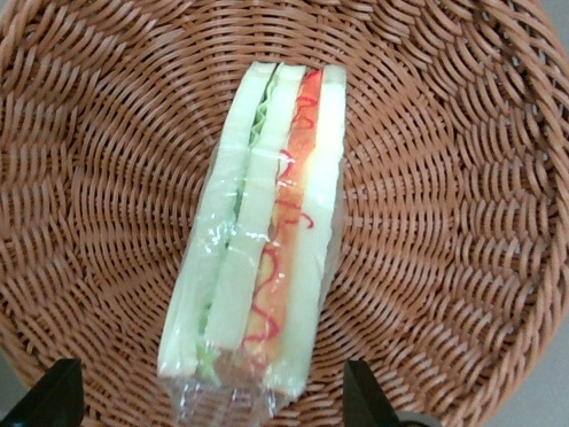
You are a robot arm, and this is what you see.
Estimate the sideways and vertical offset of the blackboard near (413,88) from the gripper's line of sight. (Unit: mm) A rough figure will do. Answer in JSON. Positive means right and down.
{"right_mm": null, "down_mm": null}

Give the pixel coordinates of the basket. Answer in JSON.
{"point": [17, 218]}

